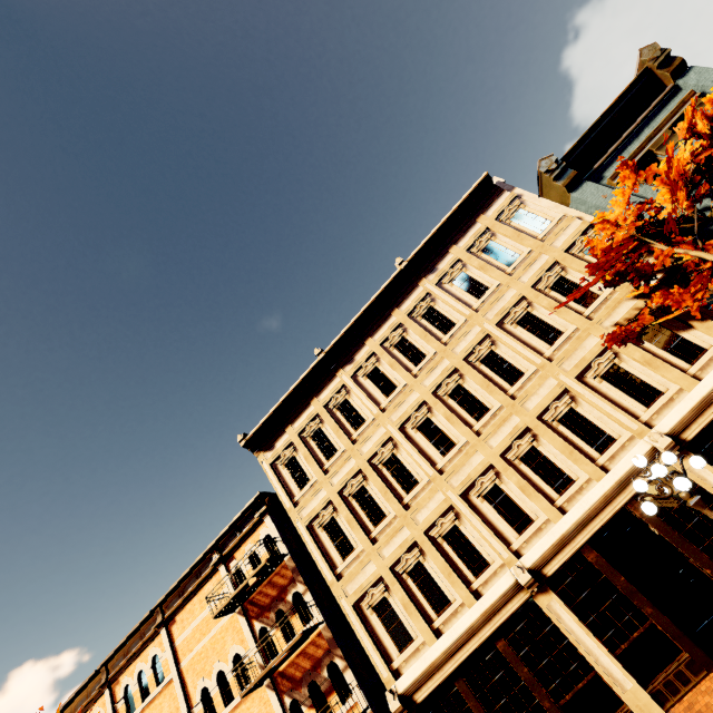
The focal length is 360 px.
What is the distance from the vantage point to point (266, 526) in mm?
15211

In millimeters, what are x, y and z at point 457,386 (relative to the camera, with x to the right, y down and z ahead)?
(3542, 1037, 12523)

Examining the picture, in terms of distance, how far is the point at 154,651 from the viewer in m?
15.7

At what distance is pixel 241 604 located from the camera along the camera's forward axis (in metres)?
14.4

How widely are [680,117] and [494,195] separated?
5.85 meters

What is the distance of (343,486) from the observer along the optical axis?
1312cm

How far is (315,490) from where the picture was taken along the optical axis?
13.5 metres

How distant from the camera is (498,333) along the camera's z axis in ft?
40.3

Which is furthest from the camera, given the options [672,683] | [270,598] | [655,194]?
[270,598]

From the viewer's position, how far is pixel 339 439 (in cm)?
1376

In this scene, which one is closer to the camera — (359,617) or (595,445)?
(595,445)

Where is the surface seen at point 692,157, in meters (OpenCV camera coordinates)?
(8.43, -4.99, 8.95)

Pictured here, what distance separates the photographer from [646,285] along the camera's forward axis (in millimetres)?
9156

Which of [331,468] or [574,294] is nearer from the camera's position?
[574,294]

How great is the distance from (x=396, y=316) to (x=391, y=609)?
397 inches

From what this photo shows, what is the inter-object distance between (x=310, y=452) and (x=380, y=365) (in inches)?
176

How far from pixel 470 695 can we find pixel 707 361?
10.9 metres

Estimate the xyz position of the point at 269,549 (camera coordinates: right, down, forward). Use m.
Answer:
(-3.67, 8.11, 14.96)

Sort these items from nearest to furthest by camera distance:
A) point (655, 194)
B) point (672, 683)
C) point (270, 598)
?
point (672, 683), point (655, 194), point (270, 598)

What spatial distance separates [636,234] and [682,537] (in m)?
7.47

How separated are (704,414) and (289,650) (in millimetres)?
14202

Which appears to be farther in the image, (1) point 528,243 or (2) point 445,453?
(1) point 528,243

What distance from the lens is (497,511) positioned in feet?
35.0
